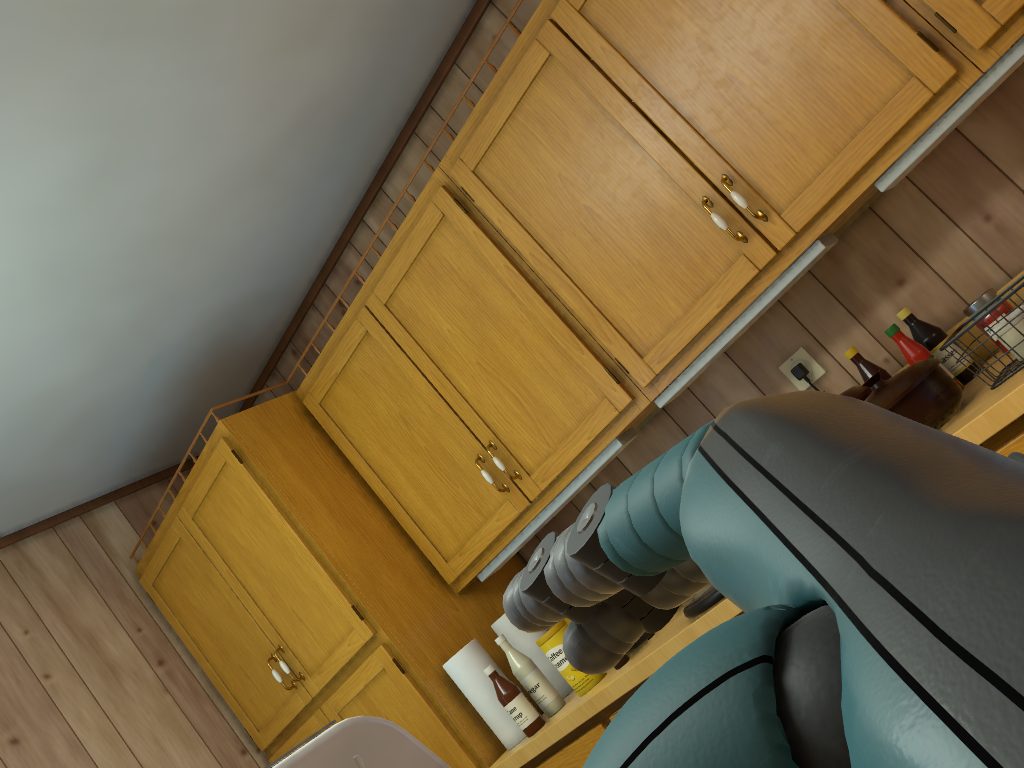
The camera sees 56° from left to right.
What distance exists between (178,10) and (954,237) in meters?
1.658

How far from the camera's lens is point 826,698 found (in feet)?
0.267

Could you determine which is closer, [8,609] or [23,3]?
[23,3]

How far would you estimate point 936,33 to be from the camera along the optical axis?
1690 mm

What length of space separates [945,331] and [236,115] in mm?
1685

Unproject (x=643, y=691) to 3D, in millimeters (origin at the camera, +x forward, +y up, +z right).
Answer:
(95, -31, 13)

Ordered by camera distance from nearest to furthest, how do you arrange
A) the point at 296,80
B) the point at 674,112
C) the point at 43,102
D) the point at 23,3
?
1. the point at 23,3
2. the point at 43,102
3. the point at 674,112
4. the point at 296,80

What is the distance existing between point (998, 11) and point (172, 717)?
2.943 meters

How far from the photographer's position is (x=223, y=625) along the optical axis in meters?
3.053

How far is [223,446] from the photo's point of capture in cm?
275.9

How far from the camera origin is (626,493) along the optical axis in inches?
6.50

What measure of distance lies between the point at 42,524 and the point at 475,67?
208.6cm

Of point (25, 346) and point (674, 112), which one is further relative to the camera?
point (25, 346)

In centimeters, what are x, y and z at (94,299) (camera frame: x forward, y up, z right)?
(242.6, 21.4, -106.0)

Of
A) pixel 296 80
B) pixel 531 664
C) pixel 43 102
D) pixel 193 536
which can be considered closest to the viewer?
pixel 43 102

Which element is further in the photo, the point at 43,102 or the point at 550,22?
the point at 550,22

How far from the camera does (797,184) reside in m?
1.894

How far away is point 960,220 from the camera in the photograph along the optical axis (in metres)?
2.032

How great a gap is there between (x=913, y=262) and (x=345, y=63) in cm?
142.2

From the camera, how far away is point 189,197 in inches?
92.89

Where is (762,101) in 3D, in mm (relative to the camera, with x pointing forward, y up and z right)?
(1887, 558, 494)

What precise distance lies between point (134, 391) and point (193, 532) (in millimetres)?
474

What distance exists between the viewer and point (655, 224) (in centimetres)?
209.6
